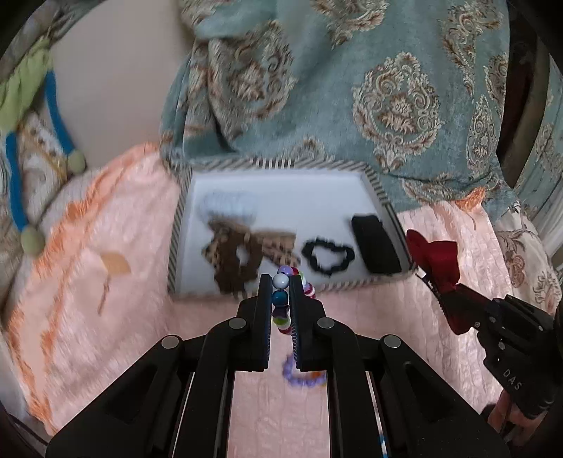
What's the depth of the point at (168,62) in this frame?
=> The range from the camera to the point at (168,62) is 30.7 centimeters.
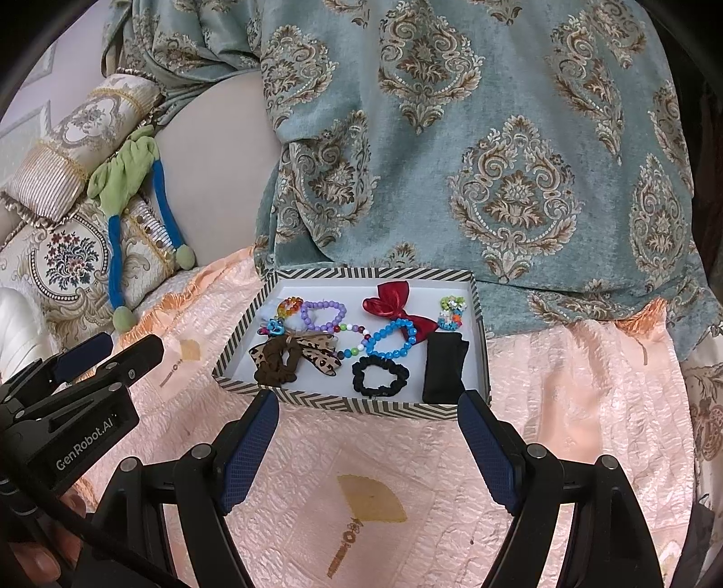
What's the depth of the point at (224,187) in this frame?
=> The range from the camera to the point at (224,187) is 56.5 centimeters.
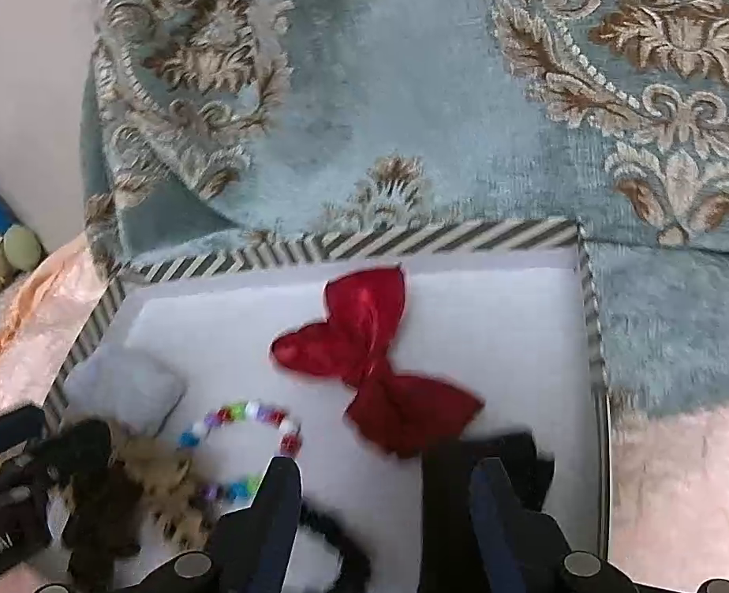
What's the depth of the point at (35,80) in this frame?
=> The range from the camera to the point at (35,80) is 44.7 centimeters.
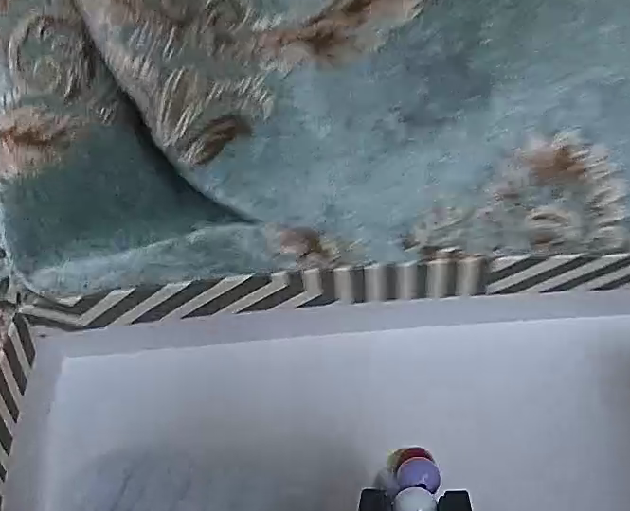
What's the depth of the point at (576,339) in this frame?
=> The range from the camera to the point at (576,339) is 21.1 centimeters.
